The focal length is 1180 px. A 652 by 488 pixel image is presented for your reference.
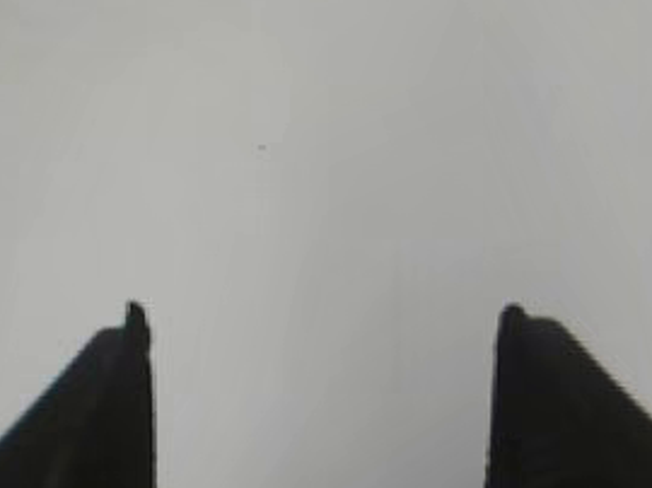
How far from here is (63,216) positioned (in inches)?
15.22

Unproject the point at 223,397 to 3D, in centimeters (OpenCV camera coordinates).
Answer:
(-3.1, 4.6, 35.8)

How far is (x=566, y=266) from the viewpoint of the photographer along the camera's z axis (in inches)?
15.11

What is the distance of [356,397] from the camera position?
36.0cm

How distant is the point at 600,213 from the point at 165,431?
0.519 ft

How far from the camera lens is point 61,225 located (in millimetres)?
384

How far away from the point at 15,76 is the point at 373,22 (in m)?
0.129

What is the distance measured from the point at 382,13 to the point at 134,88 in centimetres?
9.6

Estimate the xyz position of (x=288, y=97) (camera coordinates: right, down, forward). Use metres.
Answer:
(-0.013, -0.051, 0.413)

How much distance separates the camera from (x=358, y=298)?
0.376m

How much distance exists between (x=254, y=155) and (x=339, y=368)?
3.23 inches

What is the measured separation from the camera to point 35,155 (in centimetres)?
39.8

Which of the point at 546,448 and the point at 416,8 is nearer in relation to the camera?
the point at 546,448

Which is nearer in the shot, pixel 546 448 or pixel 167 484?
pixel 546 448

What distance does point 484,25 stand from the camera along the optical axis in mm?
432

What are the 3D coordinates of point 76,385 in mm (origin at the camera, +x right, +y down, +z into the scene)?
(-22, 12, 106)

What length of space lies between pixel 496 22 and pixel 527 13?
13 mm

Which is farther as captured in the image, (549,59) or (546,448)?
(549,59)

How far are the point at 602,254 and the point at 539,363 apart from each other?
285mm

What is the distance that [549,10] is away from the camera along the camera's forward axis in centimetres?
43.7

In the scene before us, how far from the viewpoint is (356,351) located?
367 millimetres
